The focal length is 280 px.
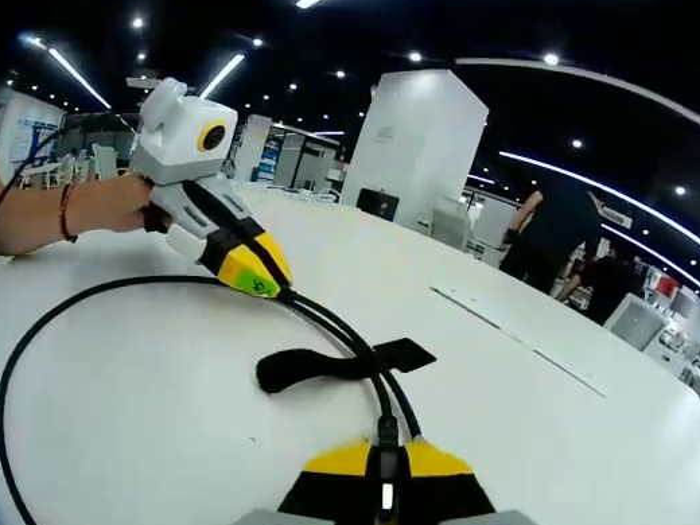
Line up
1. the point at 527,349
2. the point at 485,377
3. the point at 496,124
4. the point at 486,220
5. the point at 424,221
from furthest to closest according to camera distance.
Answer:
1. the point at 496,124
2. the point at 424,221
3. the point at 486,220
4. the point at 527,349
5. the point at 485,377

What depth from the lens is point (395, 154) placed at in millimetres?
2774

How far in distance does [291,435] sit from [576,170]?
17.196 feet

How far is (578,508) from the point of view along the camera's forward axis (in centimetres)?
6.9

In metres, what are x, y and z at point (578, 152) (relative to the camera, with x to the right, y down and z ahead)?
(3.269, -1.834, 2.996)

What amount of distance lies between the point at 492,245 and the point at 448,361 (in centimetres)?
226.2

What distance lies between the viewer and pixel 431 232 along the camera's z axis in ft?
8.34

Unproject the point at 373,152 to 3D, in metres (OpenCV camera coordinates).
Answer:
(0.231, -1.228, 2.988)

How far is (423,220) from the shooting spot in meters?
2.81

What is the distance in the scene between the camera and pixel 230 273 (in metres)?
0.19

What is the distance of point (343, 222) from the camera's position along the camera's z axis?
0.81m

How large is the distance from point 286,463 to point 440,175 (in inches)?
120.73

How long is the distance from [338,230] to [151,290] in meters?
0.49

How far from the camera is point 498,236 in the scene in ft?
6.99

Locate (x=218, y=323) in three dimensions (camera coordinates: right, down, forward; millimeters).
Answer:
(-92, 39, 180)

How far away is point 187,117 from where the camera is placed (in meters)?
0.16

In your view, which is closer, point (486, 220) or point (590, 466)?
point (590, 466)

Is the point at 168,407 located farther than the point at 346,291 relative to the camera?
No

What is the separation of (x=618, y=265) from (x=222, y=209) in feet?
6.08

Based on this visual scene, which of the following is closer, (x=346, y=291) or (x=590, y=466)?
(x=590, y=466)

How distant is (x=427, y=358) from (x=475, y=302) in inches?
8.93

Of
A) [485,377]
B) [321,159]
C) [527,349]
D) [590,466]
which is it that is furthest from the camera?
[321,159]

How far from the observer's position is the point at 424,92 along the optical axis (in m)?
2.54
